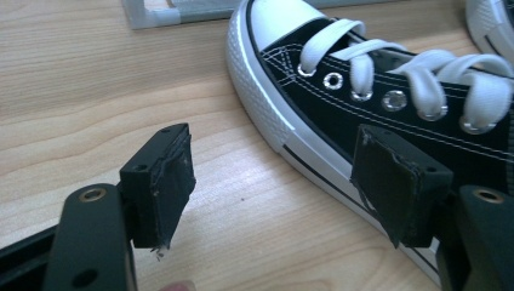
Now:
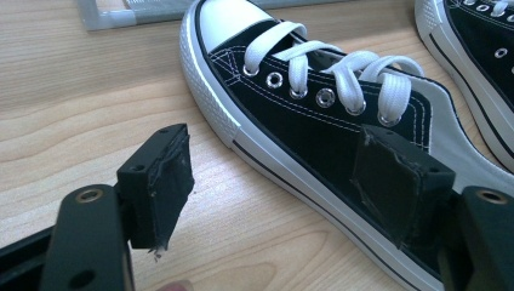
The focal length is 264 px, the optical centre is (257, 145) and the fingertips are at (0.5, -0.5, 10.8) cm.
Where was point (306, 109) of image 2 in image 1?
[369, 113]
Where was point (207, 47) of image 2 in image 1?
[260, 45]
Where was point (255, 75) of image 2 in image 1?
[311, 76]
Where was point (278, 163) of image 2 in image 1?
[335, 171]
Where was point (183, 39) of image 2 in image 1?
[233, 37]
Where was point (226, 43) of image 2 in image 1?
[280, 40]
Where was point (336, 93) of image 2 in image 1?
[409, 96]
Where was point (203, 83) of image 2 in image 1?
[254, 82]
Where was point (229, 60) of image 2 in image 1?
[283, 58]
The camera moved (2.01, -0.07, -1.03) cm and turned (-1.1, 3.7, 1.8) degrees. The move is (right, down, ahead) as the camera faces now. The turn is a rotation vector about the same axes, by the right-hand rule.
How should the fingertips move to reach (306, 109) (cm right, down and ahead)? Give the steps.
In image 1: (369, 113)
Lens distortion: small
Corrected for the turn = (369, 113) rotated by (1.1, -3.7, -1.8) degrees = (349, 106)
Disparity in x = 349 - 306 = 43 px
Pixels from centre = 349 - 257 = 92 px
Depth = (focal length * move right - pixels from centre * move ahead) / disparity = (264 * 2.01 - 92 * (-1.03)) / 43 = (530.64 - (-94.76)) / 43 = 625.4 / 43 = 14.5 cm
Right of the camera = (x - centre x) * depth / focal length = (306 - 257) * 14.5 / 264 = 2.7 cm
Down from the camera = (y - centre y) * depth / focal length = (109 - 145) * 14.5 / 264 = -2.0 cm
Offset = (right, down, depth) - fingertips = (2.7, -2.0, 14.5) - (0.5, -0.5, 10.8) = (2.2, -1.5, 3.7) cm
Between the fingers? no
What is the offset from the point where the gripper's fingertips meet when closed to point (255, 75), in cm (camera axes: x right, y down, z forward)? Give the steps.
In image 1: (311, 76)
Lens distortion: small
Corrected for the turn = (311, 76) rotated by (1.1, -3.7, -1.8) degrees = (291, 70)
Disparity in x = 291 - 255 = 36 px
Pixels from centre = 291 - 257 = 34 px
Depth = (focal length * move right - pixels from centre * move ahead) / disparity = (264 * 2.01 - 34 * (-1.03)) / 36 = (530.64 - (-35.02)) / 36 = 565.66 / 36 = 15.7 cm
Right of the camera = (x - centre x) * depth / focal length = (255 - 257) * 15.7 / 264 = -0.1 cm
Down from the camera = (y - centre y) * depth / focal length = (75 - 145) * 15.7 / 264 = -4.2 cm
Offset = (right, down, depth) - fingertips = (-0.1, -4.2, 15.7) - (0.5, -0.5, 10.8) = (-0.6, -3.7, 4.9) cm
Between the fingers? no
